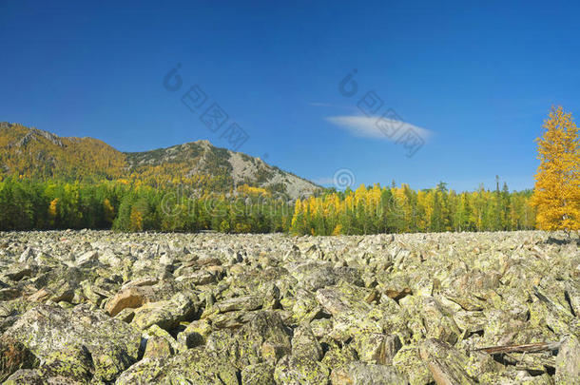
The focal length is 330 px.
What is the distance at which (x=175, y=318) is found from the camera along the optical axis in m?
8.23

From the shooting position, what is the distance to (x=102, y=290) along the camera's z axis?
35.8 feet

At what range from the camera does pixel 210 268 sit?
14031 mm

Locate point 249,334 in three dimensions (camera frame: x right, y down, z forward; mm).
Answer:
(-859, 3013, 7051)

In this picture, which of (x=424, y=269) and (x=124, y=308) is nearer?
(x=124, y=308)

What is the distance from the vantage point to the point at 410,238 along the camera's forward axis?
4203 centimetres

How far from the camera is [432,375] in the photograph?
5660 millimetres

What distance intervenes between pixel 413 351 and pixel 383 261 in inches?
406

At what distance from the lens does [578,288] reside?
8844 mm

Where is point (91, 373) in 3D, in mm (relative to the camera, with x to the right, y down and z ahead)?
(-3482, 3173, 5824)

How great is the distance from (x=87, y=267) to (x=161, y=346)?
935 cm

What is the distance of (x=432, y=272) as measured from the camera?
42.9ft

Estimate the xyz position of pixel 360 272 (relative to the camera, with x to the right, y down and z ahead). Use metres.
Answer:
(3.08, 3.48, 14.44)

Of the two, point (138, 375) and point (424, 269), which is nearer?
point (138, 375)

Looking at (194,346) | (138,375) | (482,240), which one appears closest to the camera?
(138,375)

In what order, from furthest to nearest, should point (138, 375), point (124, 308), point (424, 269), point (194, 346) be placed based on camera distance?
point (424, 269), point (124, 308), point (194, 346), point (138, 375)

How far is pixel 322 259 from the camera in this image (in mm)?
19109

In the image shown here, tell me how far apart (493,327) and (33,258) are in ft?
67.9

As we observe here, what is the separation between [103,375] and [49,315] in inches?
90.9

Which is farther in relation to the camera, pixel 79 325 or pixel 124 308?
pixel 124 308

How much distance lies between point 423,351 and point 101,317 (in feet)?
23.0

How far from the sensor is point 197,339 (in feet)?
23.2

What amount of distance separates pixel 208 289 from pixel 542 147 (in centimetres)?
2468
